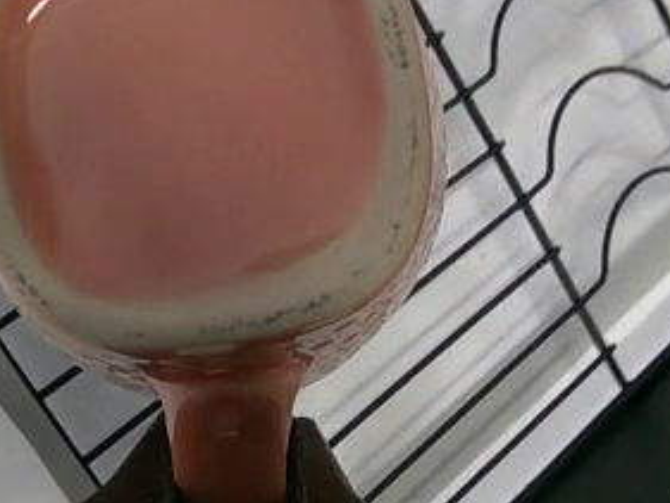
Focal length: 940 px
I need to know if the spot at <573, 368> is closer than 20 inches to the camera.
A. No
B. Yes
B
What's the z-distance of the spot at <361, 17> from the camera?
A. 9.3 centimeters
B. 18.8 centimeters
A
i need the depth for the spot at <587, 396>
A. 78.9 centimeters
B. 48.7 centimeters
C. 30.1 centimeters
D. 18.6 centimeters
C
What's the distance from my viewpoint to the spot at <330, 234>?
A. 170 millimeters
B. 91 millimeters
B
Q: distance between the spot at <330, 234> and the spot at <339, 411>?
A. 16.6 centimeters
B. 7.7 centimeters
A
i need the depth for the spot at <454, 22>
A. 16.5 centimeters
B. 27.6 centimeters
B
